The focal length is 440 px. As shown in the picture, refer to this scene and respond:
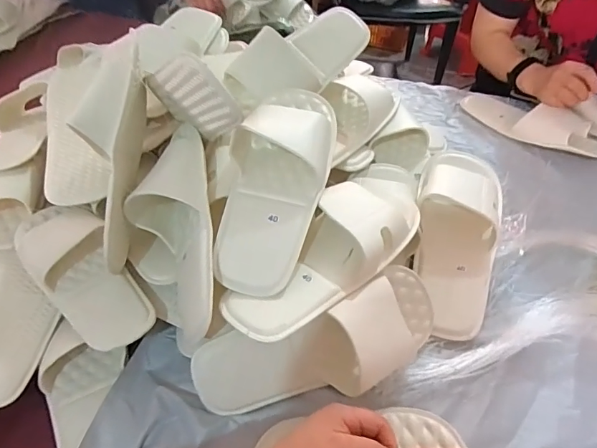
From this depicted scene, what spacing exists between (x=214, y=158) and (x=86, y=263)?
19.9cm

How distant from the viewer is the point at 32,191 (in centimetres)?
56.2

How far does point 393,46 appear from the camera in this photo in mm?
2443

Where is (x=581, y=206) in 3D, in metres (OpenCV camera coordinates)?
(0.441, -0.028, 0.692)

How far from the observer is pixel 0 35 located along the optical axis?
107.8 centimetres

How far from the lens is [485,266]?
572 millimetres

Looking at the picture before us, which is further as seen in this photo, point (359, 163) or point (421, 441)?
point (359, 163)

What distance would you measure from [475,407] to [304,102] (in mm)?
403

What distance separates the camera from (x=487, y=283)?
0.56m

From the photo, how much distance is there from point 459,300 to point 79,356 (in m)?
0.46

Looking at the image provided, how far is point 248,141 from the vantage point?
529mm

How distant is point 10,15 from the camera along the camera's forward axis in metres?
1.11

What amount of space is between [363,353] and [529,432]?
20.1 cm

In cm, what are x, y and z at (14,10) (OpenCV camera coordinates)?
(-73.7, -55.5, 112.1)

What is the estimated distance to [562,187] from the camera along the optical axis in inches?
28.39

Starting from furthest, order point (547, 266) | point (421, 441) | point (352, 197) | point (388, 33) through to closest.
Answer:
point (388, 33)
point (547, 266)
point (352, 197)
point (421, 441)

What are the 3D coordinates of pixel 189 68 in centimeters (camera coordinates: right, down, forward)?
(-10.3, -14.8, 41.3)

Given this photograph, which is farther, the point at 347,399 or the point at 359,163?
the point at 359,163

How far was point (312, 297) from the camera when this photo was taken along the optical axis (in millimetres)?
447

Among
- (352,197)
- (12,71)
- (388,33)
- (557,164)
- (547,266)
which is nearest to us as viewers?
(352,197)

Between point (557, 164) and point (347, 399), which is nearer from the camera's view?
point (347, 399)

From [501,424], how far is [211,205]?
387 millimetres

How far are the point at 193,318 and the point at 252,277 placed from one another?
0.231ft
